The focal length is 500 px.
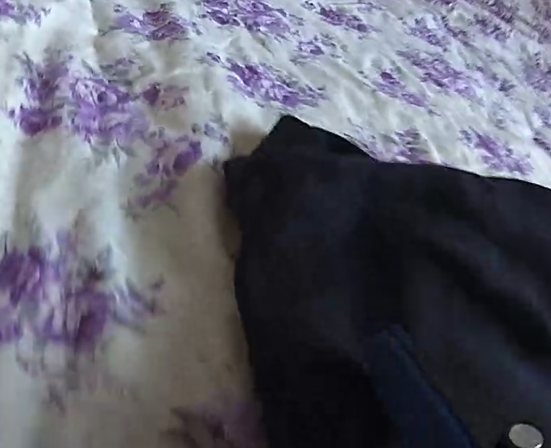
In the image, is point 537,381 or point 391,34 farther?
point 391,34

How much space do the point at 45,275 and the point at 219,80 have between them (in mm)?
138

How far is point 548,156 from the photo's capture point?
1.142 feet

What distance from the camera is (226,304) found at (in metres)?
0.16

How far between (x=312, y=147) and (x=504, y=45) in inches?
18.95

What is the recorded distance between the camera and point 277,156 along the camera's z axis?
17.6 centimetres

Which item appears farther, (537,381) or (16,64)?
(16,64)

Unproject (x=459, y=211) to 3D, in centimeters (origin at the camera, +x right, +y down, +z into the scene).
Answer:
(6.2, -0.3, 15.8)

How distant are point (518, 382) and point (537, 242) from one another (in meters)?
0.05

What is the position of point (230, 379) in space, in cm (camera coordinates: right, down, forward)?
(-1.2, 4.6, 14.0)

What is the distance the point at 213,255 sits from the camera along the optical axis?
0.17m

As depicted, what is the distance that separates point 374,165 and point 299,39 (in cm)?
18.1

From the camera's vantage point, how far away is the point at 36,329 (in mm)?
124

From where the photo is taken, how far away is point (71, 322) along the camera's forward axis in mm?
131

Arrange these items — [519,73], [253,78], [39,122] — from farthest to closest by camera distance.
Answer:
[519,73] → [253,78] → [39,122]

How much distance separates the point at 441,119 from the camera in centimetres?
29.9

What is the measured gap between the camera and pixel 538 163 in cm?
32.6

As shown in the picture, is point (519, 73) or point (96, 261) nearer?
point (96, 261)

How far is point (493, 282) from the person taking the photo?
0.14 metres

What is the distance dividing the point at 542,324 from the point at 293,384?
0.08 meters

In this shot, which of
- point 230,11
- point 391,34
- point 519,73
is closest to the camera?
point 230,11

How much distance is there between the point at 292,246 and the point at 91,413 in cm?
7.5

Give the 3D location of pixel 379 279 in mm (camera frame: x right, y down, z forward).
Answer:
(31, 16, 143)
